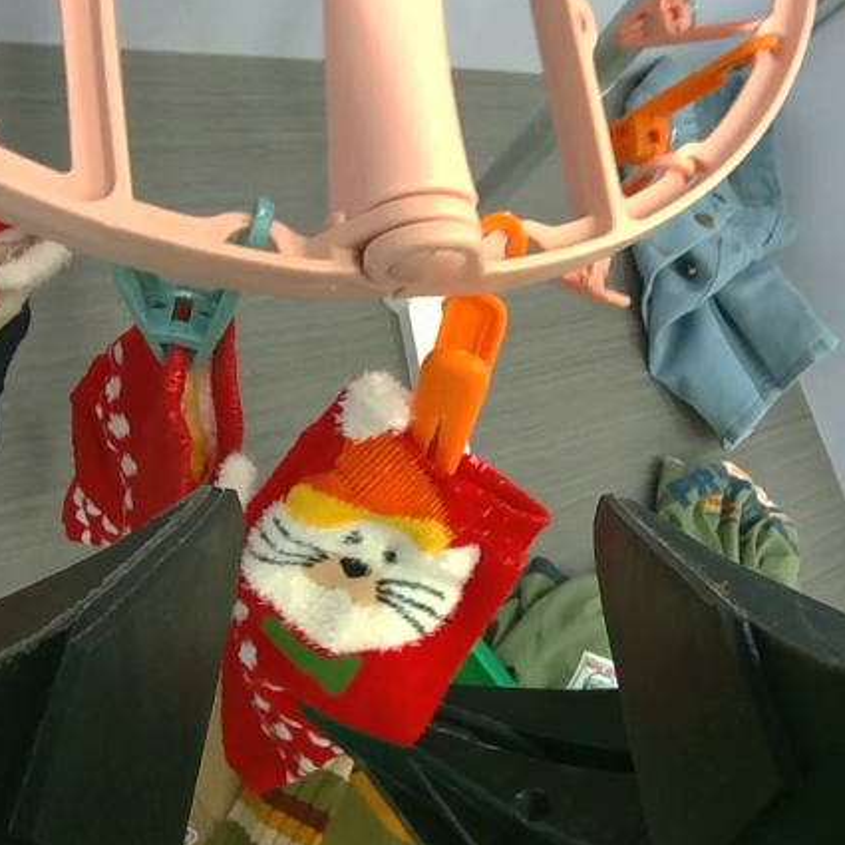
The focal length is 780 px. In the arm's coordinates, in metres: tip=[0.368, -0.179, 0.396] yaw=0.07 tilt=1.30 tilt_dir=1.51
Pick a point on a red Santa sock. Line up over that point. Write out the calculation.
Red Santa sock: at (382, 559)
Where the gripper would land: (322, 559)
Error right in the image ≈ 0.015 m
Error up in the image ≈ 0.001 m
Image right, in the arm's axes = (cos(yaw), sin(yaw)) = (cos(0.07), sin(0.07)) = (0.998, 0.070)
Image up, in the arm's axes = (-sin(yaw), cos(yaw)) = (-0.070, 0.998)
Move = error right × image right + error up × image up = 0.015 × (0.998, 0.070) + 0.001 × (-0.070, 0.998) = (0.015, 0.002) m
Goal = tip + move = (0.368, -0.179) + (0.015, 0.002) = (0.383, -0.177) m
Length of the move = √(0.015² + 0.002²) = 0.015 m
Already lined up (within 0.02 m)? 0.015 < 0.02, so yes
